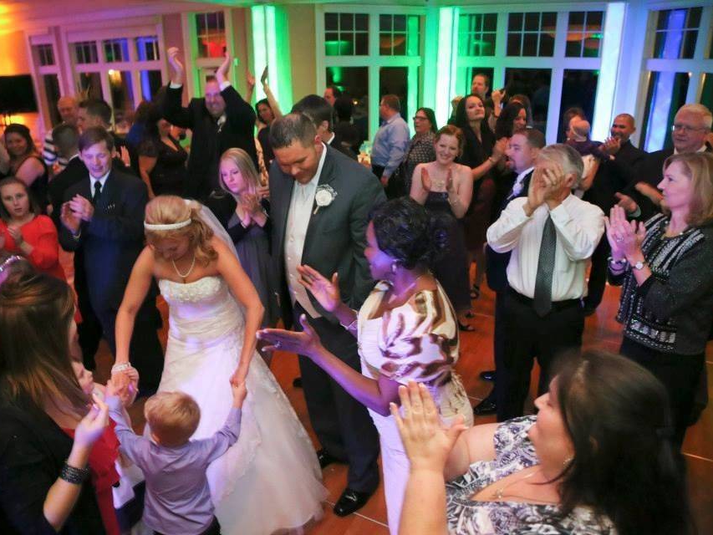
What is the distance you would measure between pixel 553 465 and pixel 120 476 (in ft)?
5.97

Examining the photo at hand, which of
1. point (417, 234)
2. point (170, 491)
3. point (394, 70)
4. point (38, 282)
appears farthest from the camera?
point (394, 70)

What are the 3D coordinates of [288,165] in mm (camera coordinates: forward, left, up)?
(2537, 302, 456)

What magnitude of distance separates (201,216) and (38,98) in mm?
12267

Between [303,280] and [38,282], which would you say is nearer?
[38,282]

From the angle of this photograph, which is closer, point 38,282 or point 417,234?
point 38,282

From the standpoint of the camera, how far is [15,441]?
1.33 metres

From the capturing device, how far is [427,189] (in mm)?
3967

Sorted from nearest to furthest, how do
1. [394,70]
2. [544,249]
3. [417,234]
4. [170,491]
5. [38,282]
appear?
[38,282], [417,234], [170,491], [544,249], [394,70]

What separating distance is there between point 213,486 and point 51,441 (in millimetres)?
1141

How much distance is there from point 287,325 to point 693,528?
2354 millimetres

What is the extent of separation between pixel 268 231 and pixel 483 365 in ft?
6.12

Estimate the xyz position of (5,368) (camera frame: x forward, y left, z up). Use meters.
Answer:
(1.44, 0.89, -0.26)

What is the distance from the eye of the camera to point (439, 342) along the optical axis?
5.71 ft

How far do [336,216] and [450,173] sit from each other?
5.30ft

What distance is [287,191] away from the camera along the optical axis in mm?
2715

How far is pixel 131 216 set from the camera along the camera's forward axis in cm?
327

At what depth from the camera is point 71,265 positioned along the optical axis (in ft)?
20.6

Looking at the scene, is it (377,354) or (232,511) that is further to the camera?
(232,511)

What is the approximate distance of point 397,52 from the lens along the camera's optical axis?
10.1 m

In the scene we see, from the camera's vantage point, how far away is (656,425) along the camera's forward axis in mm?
1129

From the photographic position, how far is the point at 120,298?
3362 mm

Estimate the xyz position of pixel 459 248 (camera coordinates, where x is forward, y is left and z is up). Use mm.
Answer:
(4150, -746, 137)
